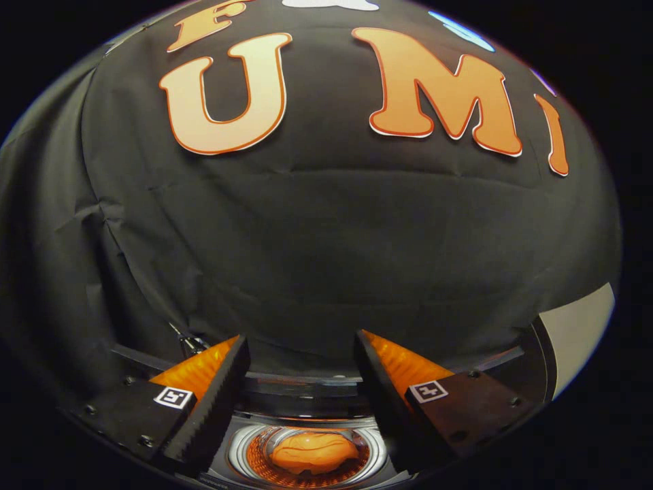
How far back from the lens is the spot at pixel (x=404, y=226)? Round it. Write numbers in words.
forty-three centimetres
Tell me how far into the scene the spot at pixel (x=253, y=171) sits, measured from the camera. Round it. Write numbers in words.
thirty-eight centimetres
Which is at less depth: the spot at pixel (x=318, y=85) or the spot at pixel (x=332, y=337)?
the spot at pixel (x=318, y=85)
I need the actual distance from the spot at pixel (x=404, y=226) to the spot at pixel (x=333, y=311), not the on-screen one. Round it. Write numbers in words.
thirty-one centimetres
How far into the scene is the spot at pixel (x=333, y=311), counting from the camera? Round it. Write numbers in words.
fifty-six centimetres
